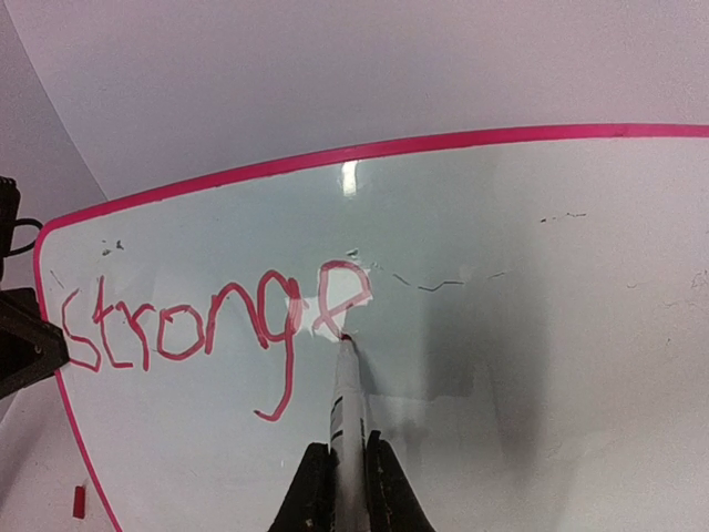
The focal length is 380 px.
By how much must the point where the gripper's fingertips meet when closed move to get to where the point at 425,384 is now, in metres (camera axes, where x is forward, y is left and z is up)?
(0.047, -0.028, 0.006)

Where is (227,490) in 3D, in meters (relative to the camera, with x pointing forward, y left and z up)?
(0.158, 0.058, -0.108)

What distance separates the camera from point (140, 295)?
16.5 centimetres

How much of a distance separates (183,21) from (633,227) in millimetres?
557

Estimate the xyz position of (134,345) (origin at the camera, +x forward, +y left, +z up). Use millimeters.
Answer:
(168, 105, -39)

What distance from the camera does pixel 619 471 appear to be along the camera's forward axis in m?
0.13

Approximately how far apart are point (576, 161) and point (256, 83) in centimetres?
46.6

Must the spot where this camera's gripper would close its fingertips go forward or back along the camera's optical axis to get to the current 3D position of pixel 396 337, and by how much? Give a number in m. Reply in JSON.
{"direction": "forward", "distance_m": 0.049}

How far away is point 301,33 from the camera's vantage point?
1.354 ft

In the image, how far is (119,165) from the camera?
657mm

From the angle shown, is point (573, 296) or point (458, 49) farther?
point (458, 49)

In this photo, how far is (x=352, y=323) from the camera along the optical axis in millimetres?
146

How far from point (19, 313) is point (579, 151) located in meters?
0.30

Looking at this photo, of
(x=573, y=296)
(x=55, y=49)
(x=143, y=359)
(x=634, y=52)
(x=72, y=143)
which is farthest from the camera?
(x=72, y=143)

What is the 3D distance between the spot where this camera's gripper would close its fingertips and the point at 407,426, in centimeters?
5.6

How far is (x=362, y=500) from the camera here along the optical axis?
0.07m

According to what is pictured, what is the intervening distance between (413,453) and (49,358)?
20.4cm

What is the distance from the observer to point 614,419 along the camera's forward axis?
128 mm

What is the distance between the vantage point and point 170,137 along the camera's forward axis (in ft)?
1.90

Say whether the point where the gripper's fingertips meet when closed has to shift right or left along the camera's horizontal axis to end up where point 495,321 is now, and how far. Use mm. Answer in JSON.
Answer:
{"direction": "right", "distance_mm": 54}

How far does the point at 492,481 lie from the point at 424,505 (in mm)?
32

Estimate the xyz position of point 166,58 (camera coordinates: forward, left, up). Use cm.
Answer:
(46.9, 26.8, 31.2)

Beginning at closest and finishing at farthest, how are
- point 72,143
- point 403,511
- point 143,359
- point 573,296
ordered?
point 403,511, point 573,296, point 143,359, point 72,143

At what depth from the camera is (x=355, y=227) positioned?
0.470 feet

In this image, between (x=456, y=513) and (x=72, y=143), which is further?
(x=72, y=143)

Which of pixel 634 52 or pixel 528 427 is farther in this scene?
pixel 634 52

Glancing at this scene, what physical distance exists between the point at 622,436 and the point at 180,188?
0.743ft
